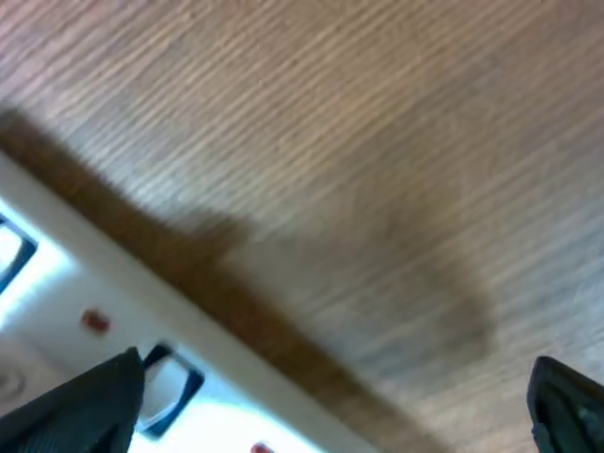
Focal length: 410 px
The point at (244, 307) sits 5 inches from the camera.
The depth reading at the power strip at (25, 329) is 5 inches.
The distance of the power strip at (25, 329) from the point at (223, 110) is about 3 inches.
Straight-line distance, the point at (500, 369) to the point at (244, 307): 3 inches.
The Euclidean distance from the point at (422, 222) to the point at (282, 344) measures 2 inches.
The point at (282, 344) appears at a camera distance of 5 inches.
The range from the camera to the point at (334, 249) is 4 inches.
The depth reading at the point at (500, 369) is 4 inches.
